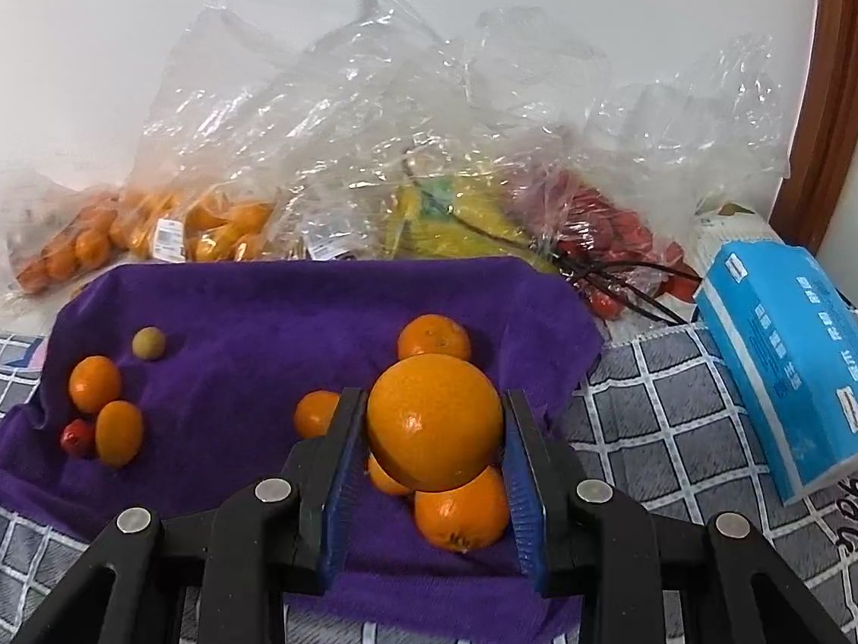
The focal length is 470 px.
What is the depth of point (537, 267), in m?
0.314
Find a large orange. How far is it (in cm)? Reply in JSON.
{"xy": [435, 429], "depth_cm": 10.0}
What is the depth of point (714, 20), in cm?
32.9
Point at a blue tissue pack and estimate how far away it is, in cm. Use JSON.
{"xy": [815, 388], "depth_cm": 17.5}
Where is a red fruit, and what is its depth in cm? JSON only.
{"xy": [76, 436], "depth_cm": 22.1}
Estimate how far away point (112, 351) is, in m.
0.296
